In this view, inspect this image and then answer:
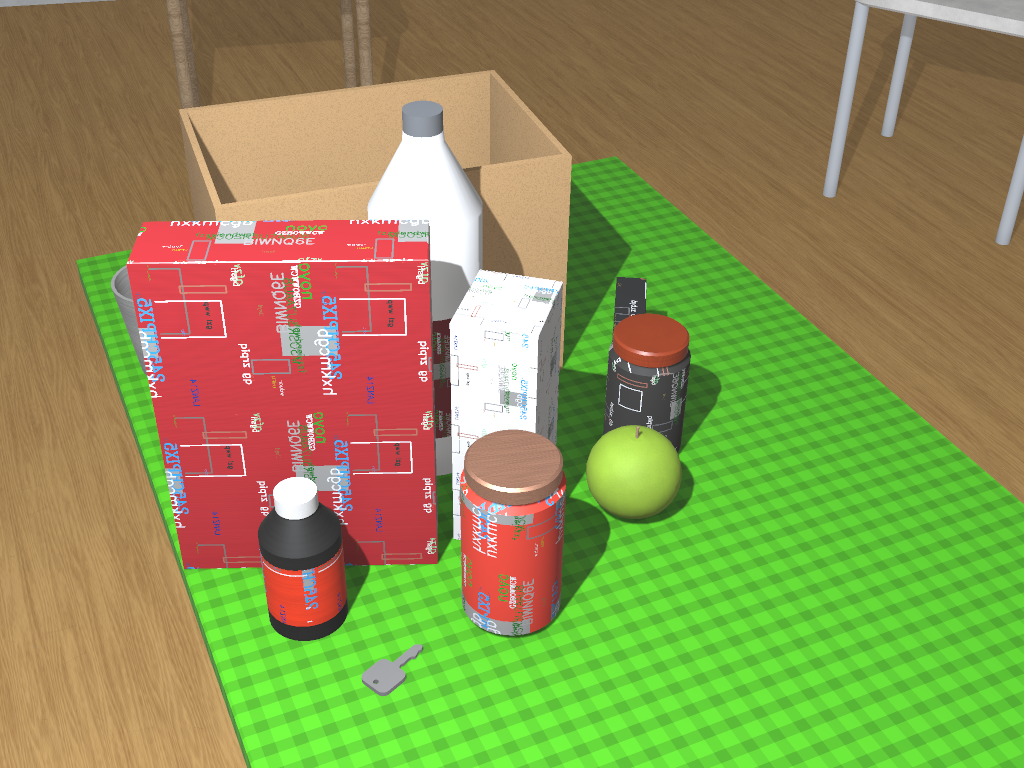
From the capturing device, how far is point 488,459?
0.870m

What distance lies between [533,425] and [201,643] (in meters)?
0.962

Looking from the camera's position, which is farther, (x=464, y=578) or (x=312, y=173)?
(x=312, y=173)

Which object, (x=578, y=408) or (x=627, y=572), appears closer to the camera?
(x=627, y=572)

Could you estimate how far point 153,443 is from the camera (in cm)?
110.6

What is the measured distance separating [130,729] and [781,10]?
2962mm

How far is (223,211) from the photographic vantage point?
3.266ft

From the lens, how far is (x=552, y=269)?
3.727 ft

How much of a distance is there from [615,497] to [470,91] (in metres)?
0.452

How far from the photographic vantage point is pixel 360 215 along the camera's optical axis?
1.039 metres

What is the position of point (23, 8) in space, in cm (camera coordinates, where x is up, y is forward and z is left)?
(109.4, 371.2, 142.4)

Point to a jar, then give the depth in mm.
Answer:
[648,375], 1028 mm

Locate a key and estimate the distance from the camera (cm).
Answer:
(389, 672), 89.4 cm

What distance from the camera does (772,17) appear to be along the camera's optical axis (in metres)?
3.732

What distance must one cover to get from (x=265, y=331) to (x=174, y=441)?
4.65 inches

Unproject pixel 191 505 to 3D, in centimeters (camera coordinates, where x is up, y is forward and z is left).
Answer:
(-9.0, 94.2, 23.7)

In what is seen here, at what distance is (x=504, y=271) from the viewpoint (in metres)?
1.119

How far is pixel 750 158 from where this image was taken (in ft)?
9.717

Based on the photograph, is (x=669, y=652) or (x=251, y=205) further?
(x=251, y=205)
